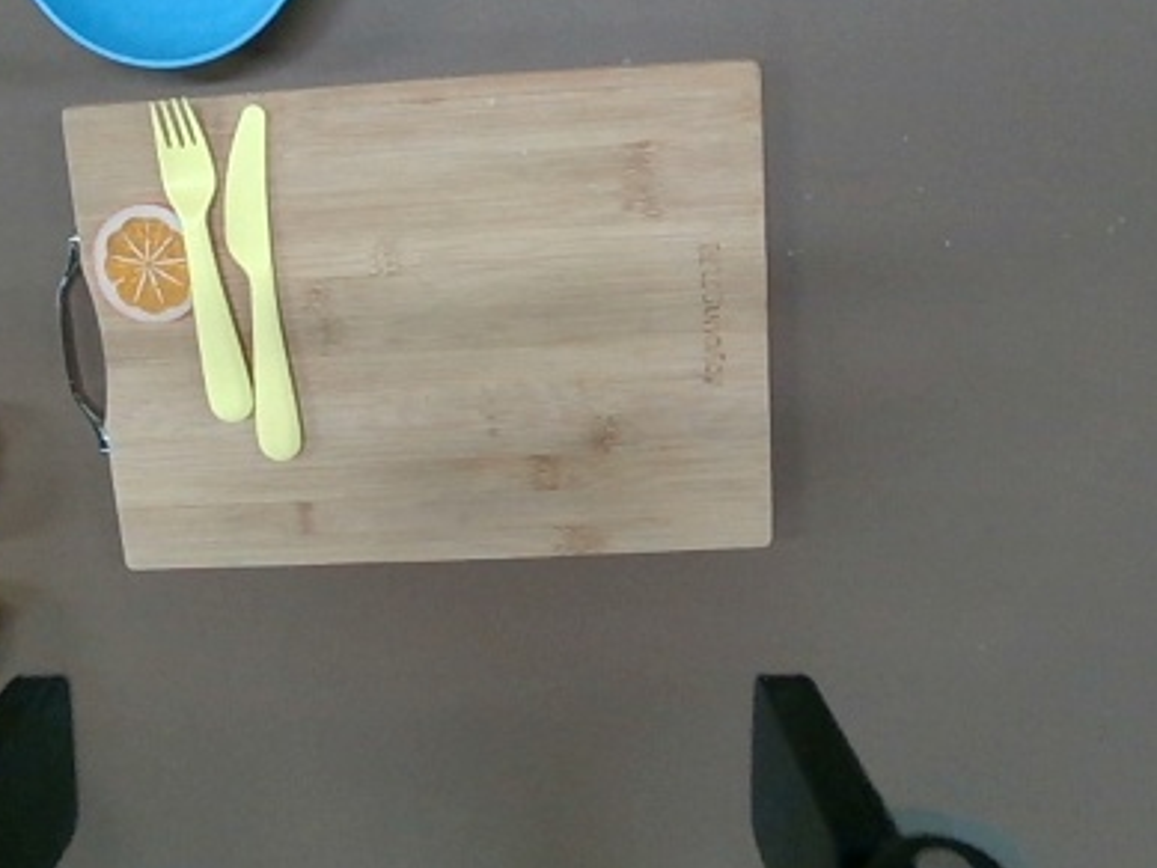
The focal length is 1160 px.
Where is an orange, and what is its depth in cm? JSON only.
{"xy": [138, 245], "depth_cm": 55.9}
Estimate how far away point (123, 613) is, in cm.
61.5
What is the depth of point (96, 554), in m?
0.610
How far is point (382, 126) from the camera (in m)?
0.542
